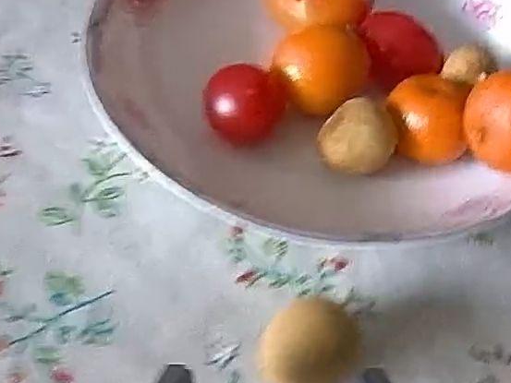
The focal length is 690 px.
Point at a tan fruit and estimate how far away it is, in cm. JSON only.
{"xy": [355, 140], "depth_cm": 21.7}
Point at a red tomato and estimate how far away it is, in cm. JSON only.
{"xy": [242, 94], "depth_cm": 22.2}
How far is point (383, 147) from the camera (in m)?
0.219
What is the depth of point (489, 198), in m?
0.215
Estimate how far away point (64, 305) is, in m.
0.201
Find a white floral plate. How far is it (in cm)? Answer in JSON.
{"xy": [180, 11], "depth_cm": 26.4}
